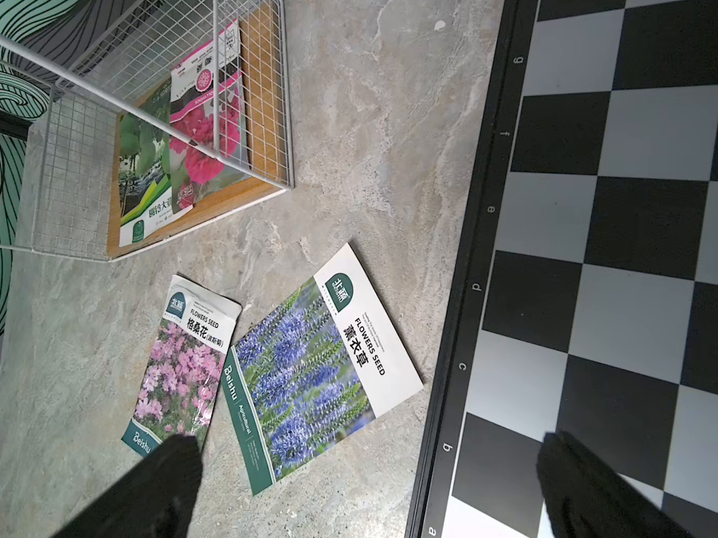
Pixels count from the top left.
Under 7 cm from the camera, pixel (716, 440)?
no
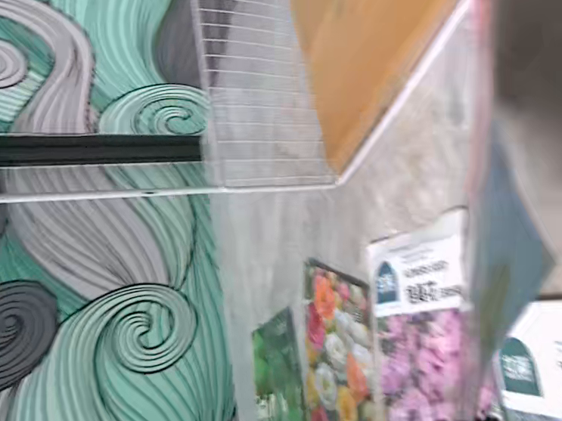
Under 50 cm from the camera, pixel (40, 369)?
no
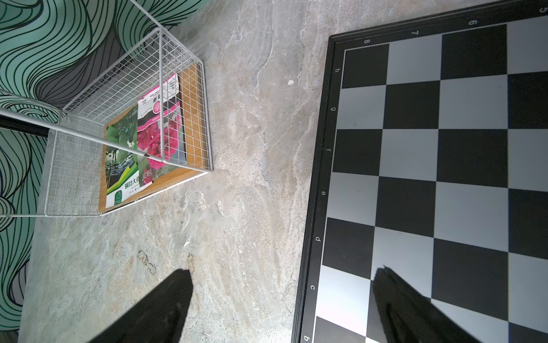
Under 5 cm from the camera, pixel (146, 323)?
no
